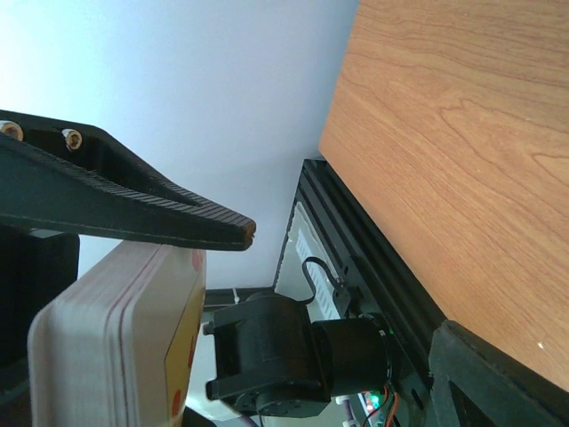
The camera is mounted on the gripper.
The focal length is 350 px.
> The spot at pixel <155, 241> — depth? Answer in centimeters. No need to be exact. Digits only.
8
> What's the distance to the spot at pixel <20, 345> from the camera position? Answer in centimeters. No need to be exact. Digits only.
12
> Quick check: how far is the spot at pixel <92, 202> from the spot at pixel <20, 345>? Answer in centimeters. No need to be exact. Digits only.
8
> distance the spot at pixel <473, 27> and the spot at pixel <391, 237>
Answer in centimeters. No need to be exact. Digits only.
17
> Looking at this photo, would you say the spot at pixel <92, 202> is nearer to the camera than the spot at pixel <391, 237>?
yes
